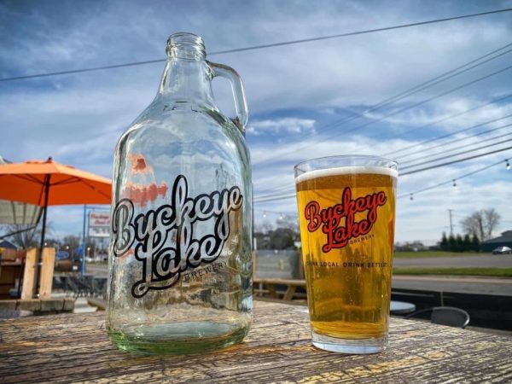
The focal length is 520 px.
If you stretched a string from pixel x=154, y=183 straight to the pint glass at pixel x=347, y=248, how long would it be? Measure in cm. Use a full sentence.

A straight line from pixel x=154, y=183 to the pint glass at pixel x=347, y=248 would be 17.0 cm long.

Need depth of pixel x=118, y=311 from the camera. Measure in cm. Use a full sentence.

Pixel x=118, y=311 sits 42.8 cm from the camera.

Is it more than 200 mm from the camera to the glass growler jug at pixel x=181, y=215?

yep

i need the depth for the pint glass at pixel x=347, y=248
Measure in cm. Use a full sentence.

The distance from the camera to the pint glass at pixel x=347, y=248 is 41.8 cm.

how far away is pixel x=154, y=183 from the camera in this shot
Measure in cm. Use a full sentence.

The camera is separated from pixel x=154, y=183 by 43.6 cm.

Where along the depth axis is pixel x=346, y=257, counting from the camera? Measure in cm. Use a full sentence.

The depth of pixel x=346, y=257 is 41.7 cm.

